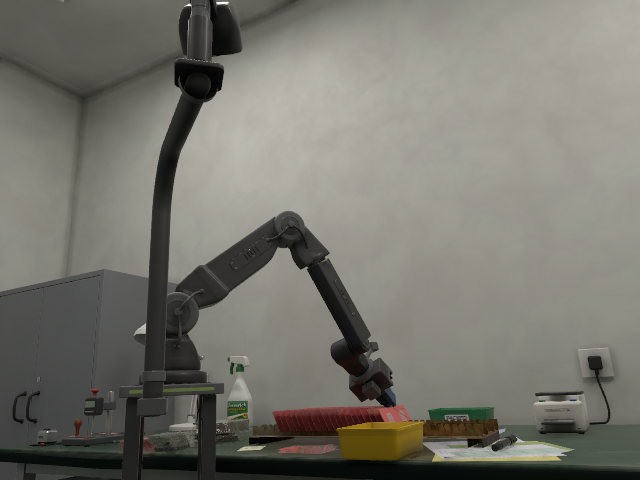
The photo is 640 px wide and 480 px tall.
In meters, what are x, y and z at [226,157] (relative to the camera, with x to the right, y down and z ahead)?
(-0.453, -0.400, 2.480)

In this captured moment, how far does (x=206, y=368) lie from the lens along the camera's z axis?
7.384ft

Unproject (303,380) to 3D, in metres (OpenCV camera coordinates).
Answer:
(-0.064, 0.549, 1.998)

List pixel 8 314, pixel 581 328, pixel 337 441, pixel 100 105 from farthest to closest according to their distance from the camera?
1. pixel 100 105
2. pixel 8 314
3. pixel 581 328
4. pixel 337 441

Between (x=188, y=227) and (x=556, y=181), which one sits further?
(x=188, y=227)

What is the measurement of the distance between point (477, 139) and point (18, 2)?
7.235 ft

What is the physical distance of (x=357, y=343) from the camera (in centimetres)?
117.2

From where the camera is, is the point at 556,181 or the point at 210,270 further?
the point at 556,181

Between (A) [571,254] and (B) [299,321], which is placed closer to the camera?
(A) [571,254]

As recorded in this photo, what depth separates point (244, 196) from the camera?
7.761 feet

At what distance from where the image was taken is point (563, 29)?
179.8cm

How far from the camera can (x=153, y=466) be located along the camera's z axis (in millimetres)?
1196

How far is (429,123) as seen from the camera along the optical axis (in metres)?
1.976

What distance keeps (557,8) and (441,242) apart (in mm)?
930

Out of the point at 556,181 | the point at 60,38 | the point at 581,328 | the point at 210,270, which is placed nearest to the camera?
the point at 210,270

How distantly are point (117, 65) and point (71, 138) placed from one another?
1.810 ft

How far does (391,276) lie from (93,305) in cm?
120.5

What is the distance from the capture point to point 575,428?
1226 mm

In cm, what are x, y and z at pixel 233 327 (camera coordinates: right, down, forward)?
(-37.6, 38.1, 222.7)

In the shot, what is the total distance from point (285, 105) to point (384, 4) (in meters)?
0.610

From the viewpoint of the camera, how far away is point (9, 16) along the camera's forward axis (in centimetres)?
250.1

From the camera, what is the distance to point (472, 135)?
73.93 inches

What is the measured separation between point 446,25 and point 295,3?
0.819m
